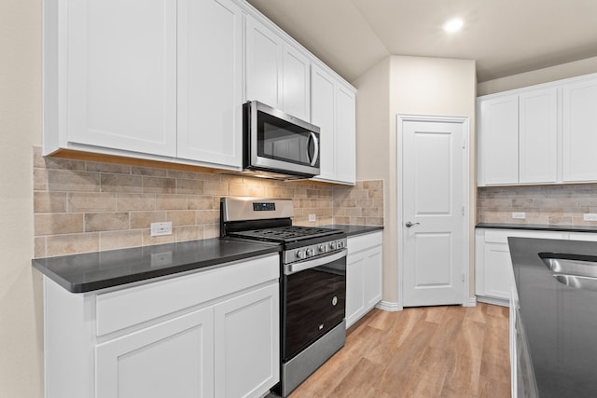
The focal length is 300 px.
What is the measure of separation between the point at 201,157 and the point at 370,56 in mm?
2369

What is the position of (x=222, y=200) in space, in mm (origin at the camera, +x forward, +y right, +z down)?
(2115, -538, 13)

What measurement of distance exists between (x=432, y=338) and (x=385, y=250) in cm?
98

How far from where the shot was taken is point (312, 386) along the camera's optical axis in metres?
1.89

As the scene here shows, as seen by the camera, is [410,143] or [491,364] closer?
[491,364]

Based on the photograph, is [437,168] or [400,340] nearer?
[400,340]

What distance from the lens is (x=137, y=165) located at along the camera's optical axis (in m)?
1.66

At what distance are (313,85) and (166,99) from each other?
4.84ft

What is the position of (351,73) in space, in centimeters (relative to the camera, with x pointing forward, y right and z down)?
(335, 59, -141)

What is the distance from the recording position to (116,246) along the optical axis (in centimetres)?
156

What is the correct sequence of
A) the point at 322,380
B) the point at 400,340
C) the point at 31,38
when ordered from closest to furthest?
the point at 31,38 < the point at 322,380 < the point at 400,340

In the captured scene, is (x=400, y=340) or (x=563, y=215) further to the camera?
(x=563, y=215)

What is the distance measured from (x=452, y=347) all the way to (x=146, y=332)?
7.51 ft

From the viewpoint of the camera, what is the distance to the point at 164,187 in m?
1.80

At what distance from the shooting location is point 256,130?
1889mm

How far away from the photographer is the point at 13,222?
4.17 feet

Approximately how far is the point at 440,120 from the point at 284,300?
104 inches

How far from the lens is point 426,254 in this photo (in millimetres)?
3242

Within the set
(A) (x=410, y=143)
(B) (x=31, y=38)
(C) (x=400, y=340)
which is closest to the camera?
(B) (x=31, y=38)

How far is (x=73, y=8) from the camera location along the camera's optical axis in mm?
1180

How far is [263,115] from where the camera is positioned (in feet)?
6.38

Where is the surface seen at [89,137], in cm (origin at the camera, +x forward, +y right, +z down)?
(123, -86, -25)

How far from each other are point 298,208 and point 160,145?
5.51 ft
